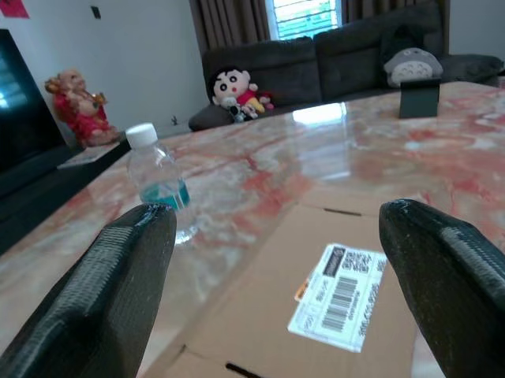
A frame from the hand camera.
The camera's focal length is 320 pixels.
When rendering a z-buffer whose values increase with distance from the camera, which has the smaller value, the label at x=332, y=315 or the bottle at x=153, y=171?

the label

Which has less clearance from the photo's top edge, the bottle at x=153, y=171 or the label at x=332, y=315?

the bottle

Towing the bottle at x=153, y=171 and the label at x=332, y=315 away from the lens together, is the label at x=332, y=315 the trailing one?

yes

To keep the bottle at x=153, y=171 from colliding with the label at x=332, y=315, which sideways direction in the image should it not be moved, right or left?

right

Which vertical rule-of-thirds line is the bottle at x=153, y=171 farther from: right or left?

right

